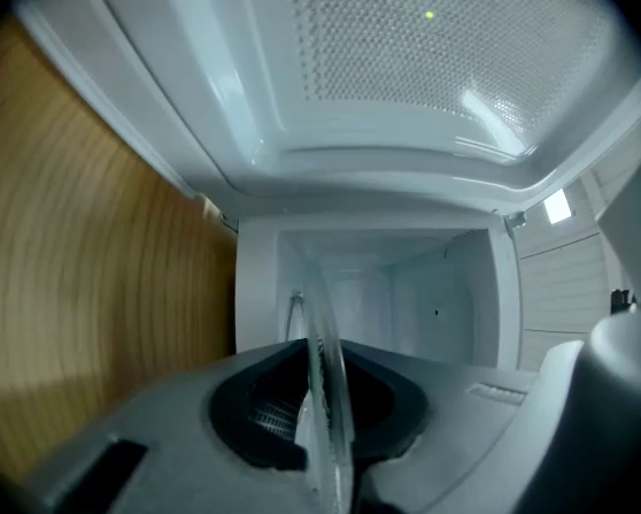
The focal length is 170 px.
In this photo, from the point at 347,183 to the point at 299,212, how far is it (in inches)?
1.48

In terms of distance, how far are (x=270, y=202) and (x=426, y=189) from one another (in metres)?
0.088

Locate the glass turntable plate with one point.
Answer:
[311, 312]

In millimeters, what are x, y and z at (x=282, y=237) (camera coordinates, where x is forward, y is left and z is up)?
(117, 27, 14)

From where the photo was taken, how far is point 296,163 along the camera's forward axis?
0.240ft

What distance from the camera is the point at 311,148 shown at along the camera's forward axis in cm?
7.1

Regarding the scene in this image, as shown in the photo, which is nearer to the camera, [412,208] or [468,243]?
[412,208]

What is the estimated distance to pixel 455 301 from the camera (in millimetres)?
143

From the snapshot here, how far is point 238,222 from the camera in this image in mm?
113

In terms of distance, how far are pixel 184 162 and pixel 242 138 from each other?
33mm

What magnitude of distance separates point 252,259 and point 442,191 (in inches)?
4.73

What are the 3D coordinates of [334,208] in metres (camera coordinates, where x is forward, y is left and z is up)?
(0.104, -0.009, 0.030)

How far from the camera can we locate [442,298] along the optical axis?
16.1 centimetres

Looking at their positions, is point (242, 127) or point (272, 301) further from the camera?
point (272, 301)

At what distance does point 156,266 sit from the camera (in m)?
0.070

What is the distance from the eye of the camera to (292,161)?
73mm

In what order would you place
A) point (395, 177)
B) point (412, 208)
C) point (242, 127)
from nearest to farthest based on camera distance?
point (242, 127) → point (395, 177) → point (412, 208)

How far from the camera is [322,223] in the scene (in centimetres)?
11.2
